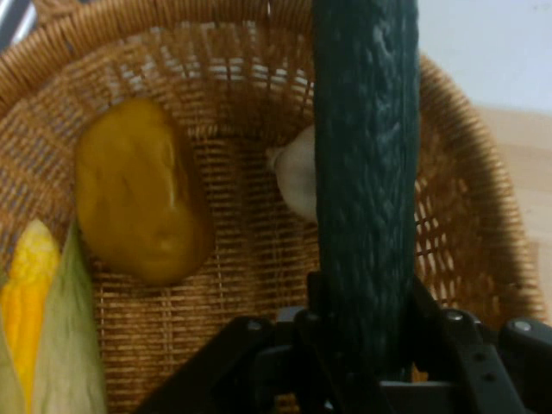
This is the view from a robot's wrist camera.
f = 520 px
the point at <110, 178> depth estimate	10 in.
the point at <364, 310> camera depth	5 in.
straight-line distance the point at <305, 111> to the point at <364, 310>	6 in.
